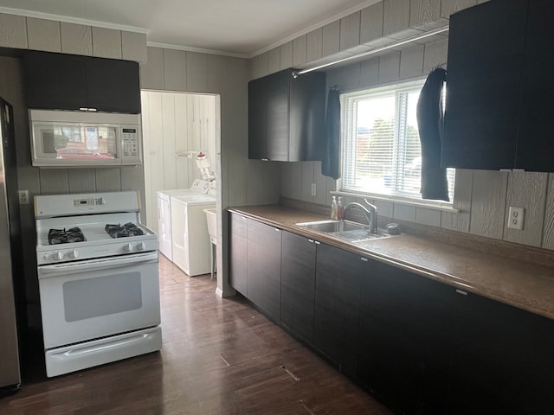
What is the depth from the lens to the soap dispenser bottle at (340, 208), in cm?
320.3
